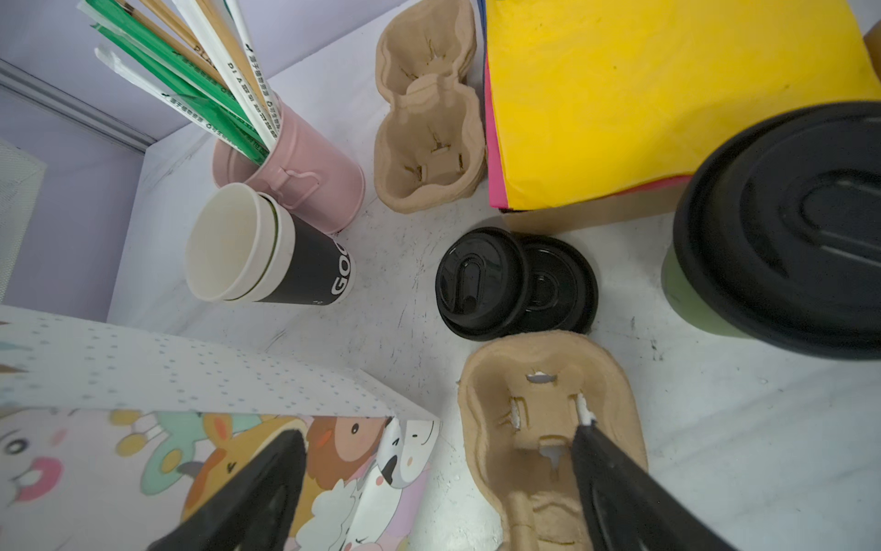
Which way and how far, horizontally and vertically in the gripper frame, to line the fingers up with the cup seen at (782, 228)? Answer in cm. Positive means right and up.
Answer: [12.1, 5.1]
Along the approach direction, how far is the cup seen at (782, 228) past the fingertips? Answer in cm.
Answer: 4.1
